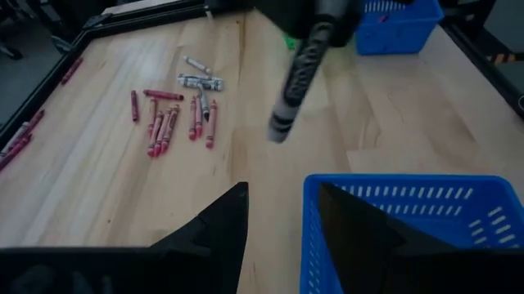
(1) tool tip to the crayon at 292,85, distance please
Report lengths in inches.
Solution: Looks like 1.9 inches.
